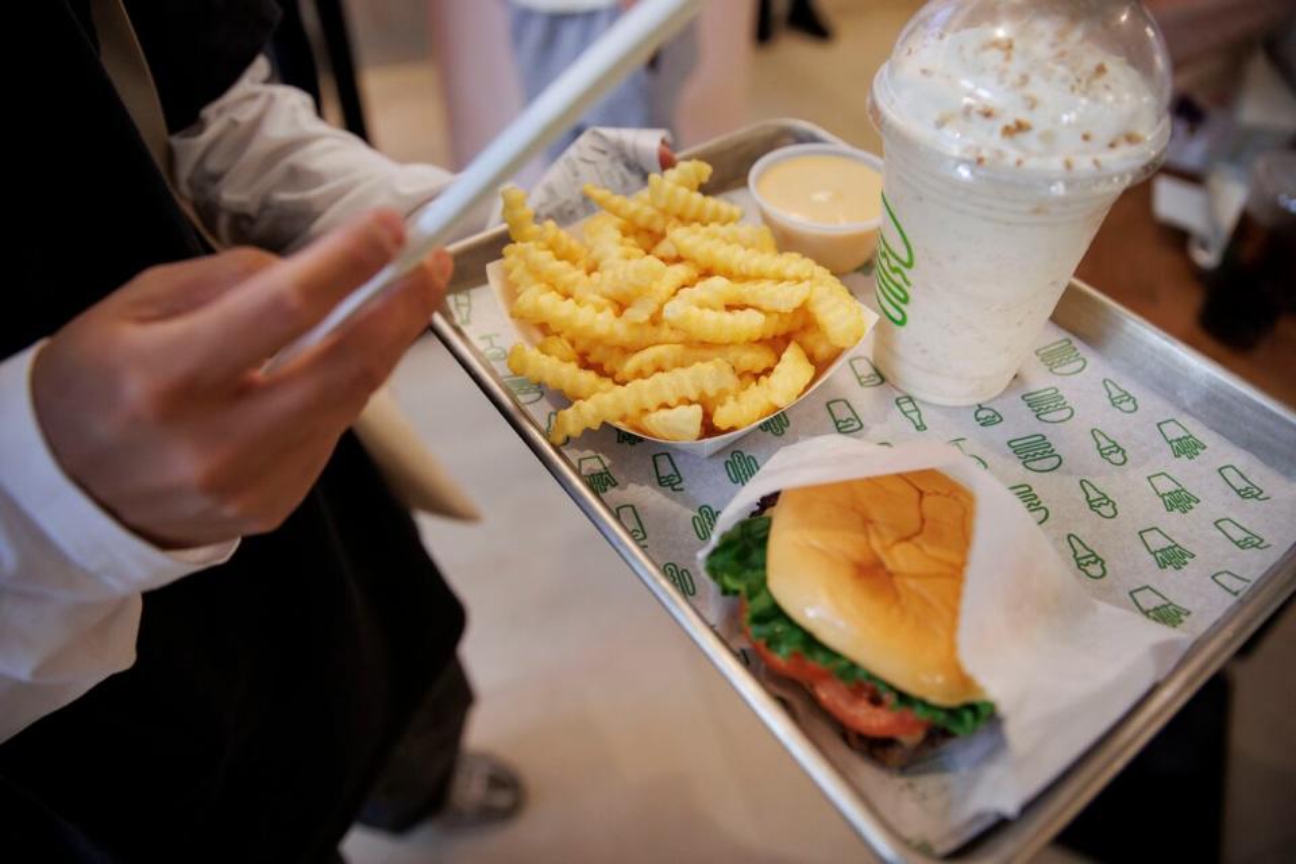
whats closer to the camera the paper fry container or the burger

The burger.

The crinkle cut fry @ (644, 397): how wide?

14 mm.

Teleop here, how wide is the burger wrapper paper @ (998, 647) so I can set the jaws?

147 mm.

Would you mind estimating how wide the burger is?

106 mm.

The crinkle cut fry @ (644, 397): how long?

78 mm.

